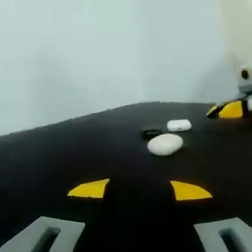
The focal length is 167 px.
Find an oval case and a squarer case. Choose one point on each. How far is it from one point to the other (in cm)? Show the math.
Oval case: at (165, 144), depth: about 26.6 cm
Squarer case: at (179, 125), depth: about 38.4 cm
Gap across the image: about 5.4 cm
Depth gap = 38.4 - 26.6 = 11.8 cm
Distance = sqrt(gap across the image^2 + depth gap^2) = sqrt(5.4^2 + 11.8^2) = 13.0 cm
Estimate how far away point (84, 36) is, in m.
0.67
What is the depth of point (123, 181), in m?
0.20
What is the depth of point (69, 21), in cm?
60.8
